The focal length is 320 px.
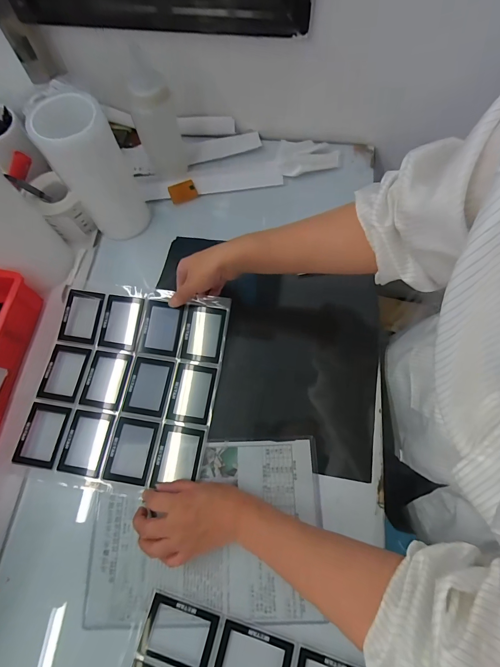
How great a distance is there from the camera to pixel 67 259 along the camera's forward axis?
59.8 cm

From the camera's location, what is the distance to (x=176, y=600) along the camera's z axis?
402 mm

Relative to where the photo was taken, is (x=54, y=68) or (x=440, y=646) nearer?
(x=440, y=646)

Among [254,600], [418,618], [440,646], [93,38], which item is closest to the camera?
[440,646]

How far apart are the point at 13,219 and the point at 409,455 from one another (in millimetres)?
766

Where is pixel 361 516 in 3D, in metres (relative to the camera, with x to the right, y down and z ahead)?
(0.149, 0.246, 0.429)

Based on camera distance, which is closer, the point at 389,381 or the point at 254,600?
the point at 254,600

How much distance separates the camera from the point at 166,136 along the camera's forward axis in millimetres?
630

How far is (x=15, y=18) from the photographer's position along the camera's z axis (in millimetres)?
501

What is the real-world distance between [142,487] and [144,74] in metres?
0.626

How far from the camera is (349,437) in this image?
0.616 metres

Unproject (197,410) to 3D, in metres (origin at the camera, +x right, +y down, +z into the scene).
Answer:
(-0.078, 0.114, 0.475)

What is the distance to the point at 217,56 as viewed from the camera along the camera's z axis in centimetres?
54.0

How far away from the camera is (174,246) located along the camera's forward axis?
0.589 meters

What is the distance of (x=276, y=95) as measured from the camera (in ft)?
1.969

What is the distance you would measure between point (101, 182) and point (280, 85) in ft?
1.203

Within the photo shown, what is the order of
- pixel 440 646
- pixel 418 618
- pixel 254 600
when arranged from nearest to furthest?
pixel 440 646
pixel 418 618
pixel 254 600

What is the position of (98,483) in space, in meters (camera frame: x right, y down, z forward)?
(-0.213, 0.209, 0.448)

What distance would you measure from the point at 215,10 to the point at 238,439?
0.648 m

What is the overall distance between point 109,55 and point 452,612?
0.821 metres

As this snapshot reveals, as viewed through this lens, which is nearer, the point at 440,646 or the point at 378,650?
the point at 440,646

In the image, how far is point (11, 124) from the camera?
0.560 m

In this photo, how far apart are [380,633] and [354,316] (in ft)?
1.677
